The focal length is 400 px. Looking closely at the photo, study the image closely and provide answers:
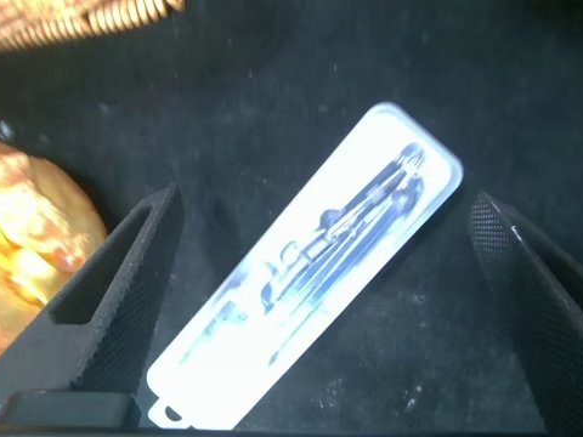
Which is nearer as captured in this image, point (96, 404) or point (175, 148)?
point (96, 404)

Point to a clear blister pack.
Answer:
(310, 273)

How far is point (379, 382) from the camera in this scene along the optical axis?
0.449ft

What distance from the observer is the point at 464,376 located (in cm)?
13.3

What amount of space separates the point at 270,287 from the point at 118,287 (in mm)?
51

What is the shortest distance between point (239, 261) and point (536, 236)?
8.9 cm

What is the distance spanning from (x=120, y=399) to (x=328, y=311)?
0.074 meters

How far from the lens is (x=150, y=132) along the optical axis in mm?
135

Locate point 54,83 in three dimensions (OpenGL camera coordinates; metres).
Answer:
(-0.082, 0.047, -0.137)

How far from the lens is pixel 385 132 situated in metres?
0.121

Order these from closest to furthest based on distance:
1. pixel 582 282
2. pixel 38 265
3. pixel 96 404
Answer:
pixel 96 404 < pixel 582 282 < pixel 38 265

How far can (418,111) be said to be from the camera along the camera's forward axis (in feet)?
0.405

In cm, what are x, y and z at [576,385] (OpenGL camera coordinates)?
(5.6, -3.3, -7.5)

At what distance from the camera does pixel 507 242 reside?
0.336 ft

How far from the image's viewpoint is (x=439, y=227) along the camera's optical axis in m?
0.128

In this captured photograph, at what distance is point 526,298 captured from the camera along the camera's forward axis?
9.3 centimetres

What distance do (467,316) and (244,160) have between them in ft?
0.297

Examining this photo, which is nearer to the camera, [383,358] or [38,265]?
[38,265]
